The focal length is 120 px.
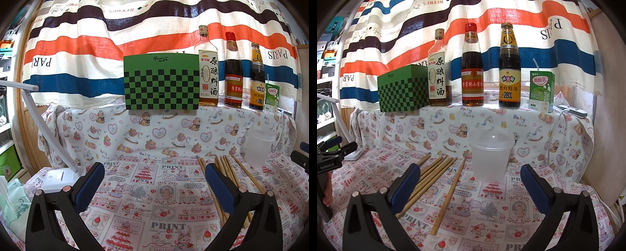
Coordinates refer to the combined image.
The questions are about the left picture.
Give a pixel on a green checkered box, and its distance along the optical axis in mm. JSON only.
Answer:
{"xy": [162, 81], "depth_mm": 247}

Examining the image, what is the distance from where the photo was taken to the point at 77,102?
297 mm

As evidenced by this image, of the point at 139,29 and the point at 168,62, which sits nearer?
the point at 168,62

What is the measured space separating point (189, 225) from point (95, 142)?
33.6 centimetres

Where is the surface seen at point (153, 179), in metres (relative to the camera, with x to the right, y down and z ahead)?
(-0.002, 0.113, 0.251)

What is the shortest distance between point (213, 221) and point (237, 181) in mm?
125

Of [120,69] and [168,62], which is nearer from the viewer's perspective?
[168,62]

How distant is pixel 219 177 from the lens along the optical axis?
0.074 metres

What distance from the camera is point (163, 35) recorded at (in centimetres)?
27.9

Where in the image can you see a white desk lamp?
(56, 176)

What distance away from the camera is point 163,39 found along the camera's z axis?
0.957 ft

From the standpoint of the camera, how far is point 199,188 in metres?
0.211

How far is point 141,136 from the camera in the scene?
32.1 centimetres

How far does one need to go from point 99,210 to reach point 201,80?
380 mm

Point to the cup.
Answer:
(258, 146)

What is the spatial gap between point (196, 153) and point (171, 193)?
0.526ft

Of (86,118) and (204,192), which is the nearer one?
(204,192)

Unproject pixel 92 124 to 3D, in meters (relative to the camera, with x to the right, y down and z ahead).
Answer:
(-0.183, -0.013, 0.324)

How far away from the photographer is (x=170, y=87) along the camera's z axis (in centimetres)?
25.0

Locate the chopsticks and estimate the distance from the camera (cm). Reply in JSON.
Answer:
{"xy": [230, 170], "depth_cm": 24.5}

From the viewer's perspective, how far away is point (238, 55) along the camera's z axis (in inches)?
10.01
